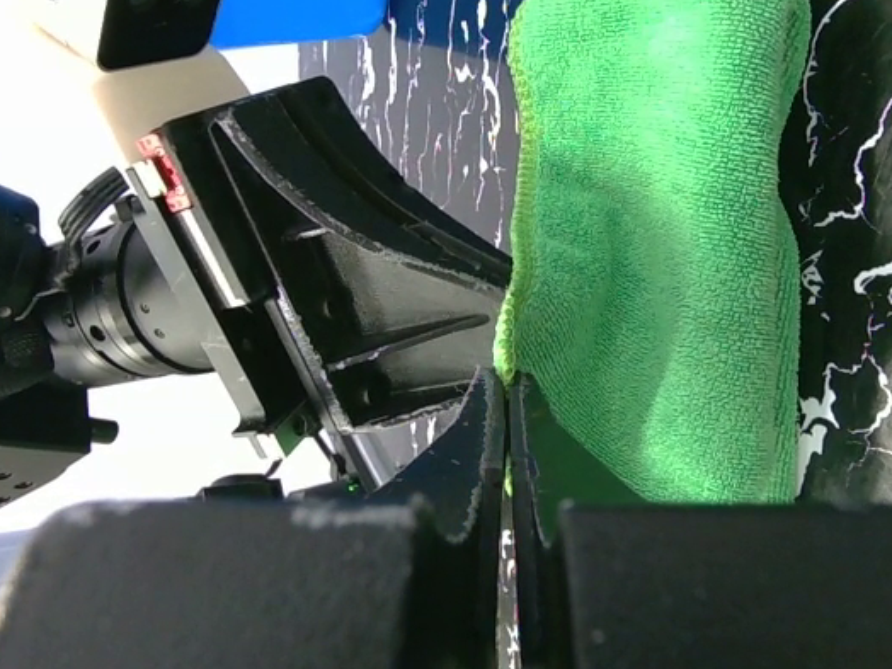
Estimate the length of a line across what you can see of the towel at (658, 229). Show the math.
Real span ≈ 7.0 cm
Opposite edges: (513, 225), (793, 233)
Apparent span = √((793 − 513)² + (233 − 225)²) = 280 px
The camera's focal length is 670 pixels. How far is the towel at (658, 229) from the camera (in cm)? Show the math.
Distance from the camera = focal length × real span ÷ apparent span = 670 × 7.0 ÷ 280 = 16.8 cm
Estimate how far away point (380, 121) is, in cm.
46.0
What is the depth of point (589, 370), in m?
0.167
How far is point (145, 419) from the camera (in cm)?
78.8
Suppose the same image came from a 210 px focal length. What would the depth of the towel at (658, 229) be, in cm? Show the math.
Distance from the camera = focal length × real span ÷ apparent span = 210 × 7.0 ÷ 280 = 5.2 cm
